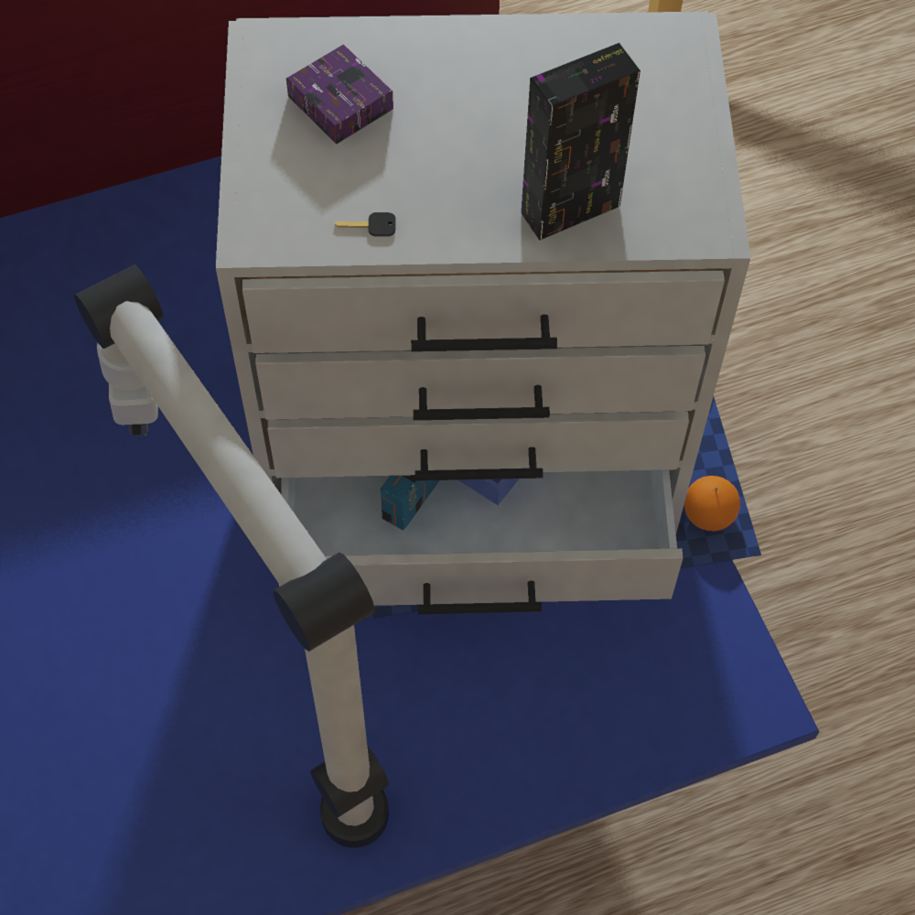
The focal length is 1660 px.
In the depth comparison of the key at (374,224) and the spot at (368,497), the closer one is the key at (374,224).
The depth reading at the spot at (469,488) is 2.0 meters.
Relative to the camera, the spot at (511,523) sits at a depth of 1.9 meters.
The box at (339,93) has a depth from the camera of 1.6 meters.
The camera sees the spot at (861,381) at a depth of 3.0 meters.
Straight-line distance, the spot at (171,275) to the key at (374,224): 0.8 meters.
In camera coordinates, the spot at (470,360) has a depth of 1.6 meters.
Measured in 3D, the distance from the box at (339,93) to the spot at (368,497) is 0.5 meters.
